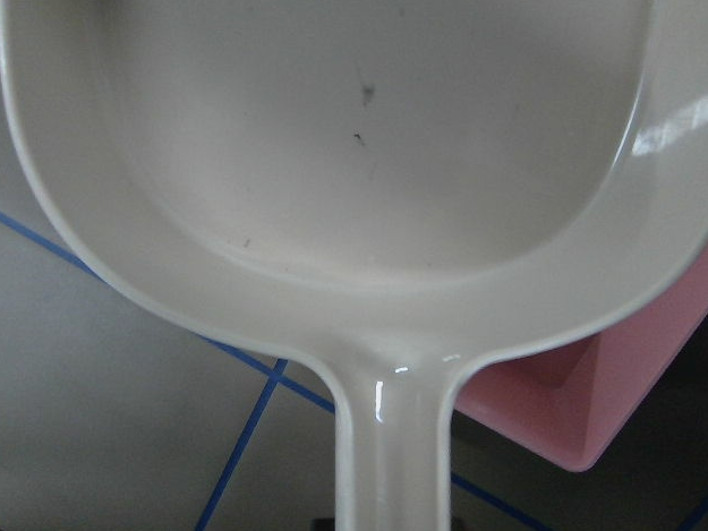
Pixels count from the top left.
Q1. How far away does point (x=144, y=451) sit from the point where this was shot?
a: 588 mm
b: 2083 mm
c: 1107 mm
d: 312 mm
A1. a: 588 mm

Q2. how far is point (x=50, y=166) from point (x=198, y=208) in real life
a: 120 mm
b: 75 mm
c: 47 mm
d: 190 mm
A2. c: 47 mm

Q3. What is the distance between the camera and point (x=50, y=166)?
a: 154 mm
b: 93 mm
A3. a: 154 mm

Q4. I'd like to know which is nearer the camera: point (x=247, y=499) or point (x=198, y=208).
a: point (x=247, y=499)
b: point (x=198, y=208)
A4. b: point (x=198, y=208)

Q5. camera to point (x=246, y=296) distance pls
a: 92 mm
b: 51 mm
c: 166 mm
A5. c: 166 mm

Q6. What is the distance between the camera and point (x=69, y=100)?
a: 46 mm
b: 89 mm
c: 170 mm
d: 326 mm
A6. c: 170 mm

